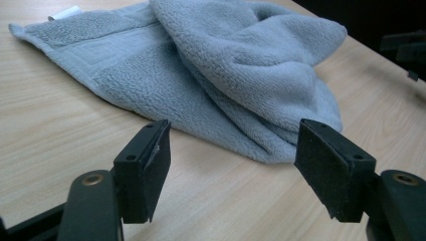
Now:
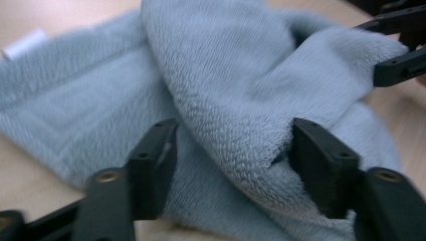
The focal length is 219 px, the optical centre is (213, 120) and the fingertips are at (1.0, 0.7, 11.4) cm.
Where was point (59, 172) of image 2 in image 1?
[91, 85]
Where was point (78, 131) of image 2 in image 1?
[104, 65]
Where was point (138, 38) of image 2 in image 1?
[145, 21]
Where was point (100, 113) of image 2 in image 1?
[119, 58]
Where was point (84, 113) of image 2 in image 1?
[108, 57]
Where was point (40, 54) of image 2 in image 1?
[77, 21]
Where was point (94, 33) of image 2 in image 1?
[113, 14]
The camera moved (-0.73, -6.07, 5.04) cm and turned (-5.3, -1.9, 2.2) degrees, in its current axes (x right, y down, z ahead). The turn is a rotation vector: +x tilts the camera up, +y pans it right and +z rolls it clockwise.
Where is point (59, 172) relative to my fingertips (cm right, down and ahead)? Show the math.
Match in image 1: (91, 85)
Lens distortion: small
Corrected for the turn = (91, 85) rotated by (5.3, 1.9, -2.2) degrees = (97, 69)
Disparity in y = 69 − 172 = -103 px
Pixels from centre = 69 − 120 = -51 px
Depth = (focal length × move down − pixels from centre × move ahead) ÷ disparity = (219 × (-6.07) − (-51) × 5.04) ÷ (-103) = (-1329.33 − (-257.04)) ÷ (-103) = -1072.29 ÷ (-103) = 10.4 cm
Right of the camera = (x − centre x) × depth ÷ focal length = (59 − 213) × 10.4 ÷ 219 = -7.3 cm
Down from the camera = (y − centre y) × depth ÷ focal length = (172 − 120) × 10.4 ÷ 219 = 2.5 cm
From the fingertips = (right, down, depth) − fingertips = (-7.3, 2.5, 10.4) − (1.0, 0.7, 11.4) = (-8.3, 1.8, -1.0) cm
Between the fingers? no
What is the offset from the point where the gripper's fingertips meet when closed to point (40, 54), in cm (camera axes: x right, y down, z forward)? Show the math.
Match in image 1: (77, 21)
Lens distortion: small
Corrected for the turn = (77, 21) rotated by (5.3, 1.9, -2.2) degrees = (77, 3)
Disparity in y = 3 − 54 = -51 px
Pixels from centre = 3 − 120 = -117 px
Depth = (focal length × move down − pixels from centre × move ahead) ÷ disparity = (219 × (-6.07) − (-117) × 5.04) ÷ (-51) = (-1329.33 − (-589.68)) ÷ (-51) = -739.65 ÷ (-51) = 14.5 cm
Right of the camera = (x − centre x) × depth ÷ focal length = (40 − 213) × 14.5 ÷ 219 = -11.5 cm
Down from the camera = (y − centre y) × depth ÷ focal length = (54 − 120) × 14.5 ÷ 219 = -4.4 cm
From the fingertips = (right, down, depth) − fingertips = (-11.5, -4.4, 14.5) − (1.0, 0.7, 11.4) = (-12.5, -5.1, 3.1) cm
Between the fingers? no
